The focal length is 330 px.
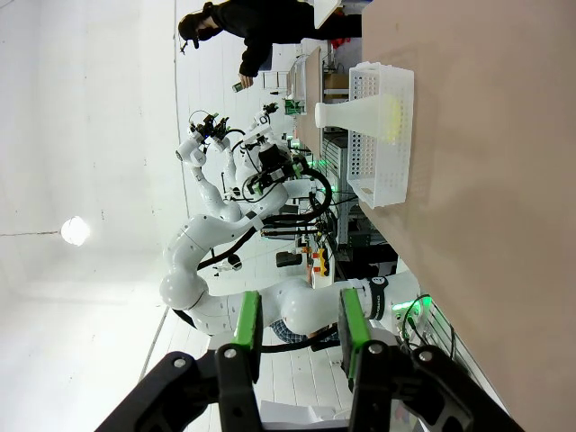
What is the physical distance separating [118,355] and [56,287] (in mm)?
1844

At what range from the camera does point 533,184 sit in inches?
11.24

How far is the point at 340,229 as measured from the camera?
6.519 ft

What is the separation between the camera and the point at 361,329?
0.113 m

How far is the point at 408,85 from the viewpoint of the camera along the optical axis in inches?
21.64

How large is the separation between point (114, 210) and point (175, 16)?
2.880m

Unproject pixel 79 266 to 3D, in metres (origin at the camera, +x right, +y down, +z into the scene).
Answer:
(-3.350, 0.727, 4.379)

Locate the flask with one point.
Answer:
(351, 113)

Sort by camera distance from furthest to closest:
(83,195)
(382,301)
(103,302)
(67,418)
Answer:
1. (83,195)
2. (103,302)
3. (67,418)
4. (382,301)

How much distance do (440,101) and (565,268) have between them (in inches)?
13.27

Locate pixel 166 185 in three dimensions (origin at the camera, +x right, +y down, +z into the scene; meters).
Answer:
(-1.764, -0.503, 4.369)

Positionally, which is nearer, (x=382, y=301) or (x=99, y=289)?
(x=382, y=301)

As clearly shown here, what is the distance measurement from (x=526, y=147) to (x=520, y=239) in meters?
0.107

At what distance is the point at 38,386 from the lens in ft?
7.889

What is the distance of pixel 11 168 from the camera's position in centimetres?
359.0

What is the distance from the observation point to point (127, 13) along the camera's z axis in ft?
10.664

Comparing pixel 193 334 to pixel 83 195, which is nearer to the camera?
pixel 193 334

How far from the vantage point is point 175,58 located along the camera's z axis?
3676 mm
